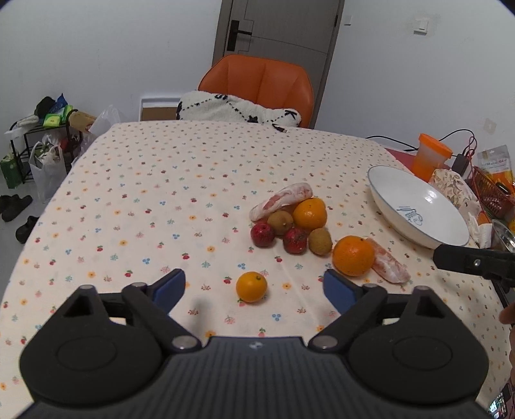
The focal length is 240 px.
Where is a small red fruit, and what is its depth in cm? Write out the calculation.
Position in the image: (261, 233)
Edges: (257, 223), (268, 245)
Span in pixels = √((268 - 257)² + (245 - 223)²) = 25 px
True span ≈ 2.4 cm
Distance from the camera = focal length × true span / span in pixels = 240 × 2.4 / 25 = 23.0 cm
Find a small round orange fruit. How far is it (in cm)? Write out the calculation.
Position in the image: (251, 285)
Edges: (251, 271), (251, 302)
Span in pixels = 302 - 271 = 31 px
True span ≈ 2.5 cm
Distance from the camera = focal length × true span / span in pixels = 240 × 2.5 / 31 = 19.4 cm
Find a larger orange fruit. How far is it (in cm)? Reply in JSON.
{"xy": [353, 253], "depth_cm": 21.3}
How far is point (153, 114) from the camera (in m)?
1.435
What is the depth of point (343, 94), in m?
1.461
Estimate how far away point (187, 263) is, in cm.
21.0
